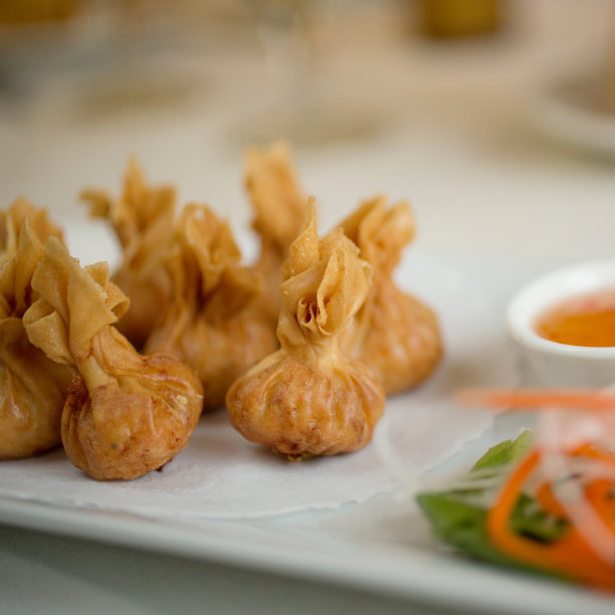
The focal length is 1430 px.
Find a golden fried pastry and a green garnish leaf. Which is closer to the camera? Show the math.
Golden fried pastry: pixel (313, 359), depth: about 36.3 cm
Green garnish leaf: pixel (472, 516), depth: about 31.4 cm
Compare the depths: 31.4 < 36.3
Closer to the camera: green garnish leaf
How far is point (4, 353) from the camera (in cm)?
37.2
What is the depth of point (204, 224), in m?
0.402
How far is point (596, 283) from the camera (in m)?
0.420
